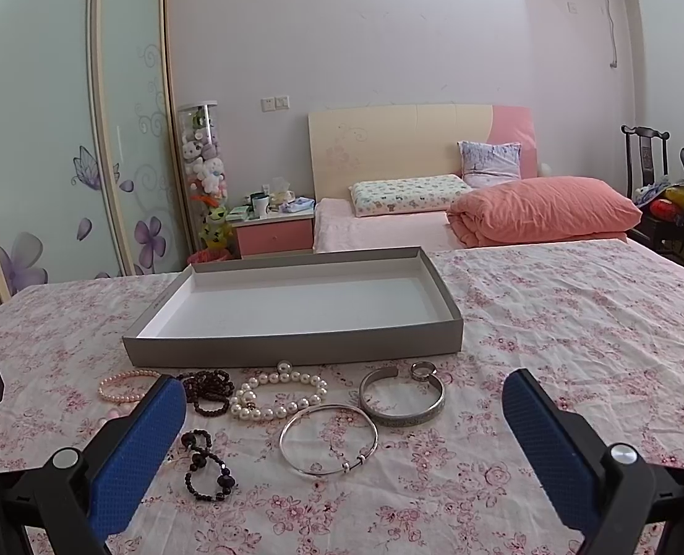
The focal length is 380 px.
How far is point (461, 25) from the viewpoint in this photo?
199.3 cm

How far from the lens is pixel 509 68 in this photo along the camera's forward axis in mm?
2100

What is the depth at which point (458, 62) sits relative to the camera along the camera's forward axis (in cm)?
209.0

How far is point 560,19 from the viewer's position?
1.944 m

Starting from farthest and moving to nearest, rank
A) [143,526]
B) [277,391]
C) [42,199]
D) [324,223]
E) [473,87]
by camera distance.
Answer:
[473,87]
[324,223]
[42,199]
[277,391]
[143,526]

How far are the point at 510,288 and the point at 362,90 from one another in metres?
2.078

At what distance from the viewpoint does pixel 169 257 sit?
210.1 cm

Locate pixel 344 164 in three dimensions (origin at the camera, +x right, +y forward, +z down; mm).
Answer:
(13, 2241, -680)

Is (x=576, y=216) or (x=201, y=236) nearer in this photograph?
(x=576, y=216)

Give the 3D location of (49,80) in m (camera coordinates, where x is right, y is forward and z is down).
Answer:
(-1.119, 0.986, -0.738)

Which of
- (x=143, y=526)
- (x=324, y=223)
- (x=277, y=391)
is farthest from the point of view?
(x=324, y=223)

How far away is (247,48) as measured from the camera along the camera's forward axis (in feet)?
6.624

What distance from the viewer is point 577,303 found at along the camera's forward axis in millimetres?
380

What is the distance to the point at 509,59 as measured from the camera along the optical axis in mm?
2077

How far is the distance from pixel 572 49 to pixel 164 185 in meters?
2.948

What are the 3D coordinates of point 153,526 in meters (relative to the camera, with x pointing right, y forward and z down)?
(-0.115, 0.176, 0.154)

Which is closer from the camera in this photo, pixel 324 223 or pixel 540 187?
pixel 540 187

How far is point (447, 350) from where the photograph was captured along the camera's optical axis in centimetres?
32.7

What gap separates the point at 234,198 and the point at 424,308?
2.172m

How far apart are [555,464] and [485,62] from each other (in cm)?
263.7

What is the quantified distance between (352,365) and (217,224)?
6.706 feet

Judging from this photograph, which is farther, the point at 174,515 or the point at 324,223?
the point at 324,223

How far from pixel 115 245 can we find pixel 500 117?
2333 millimetres
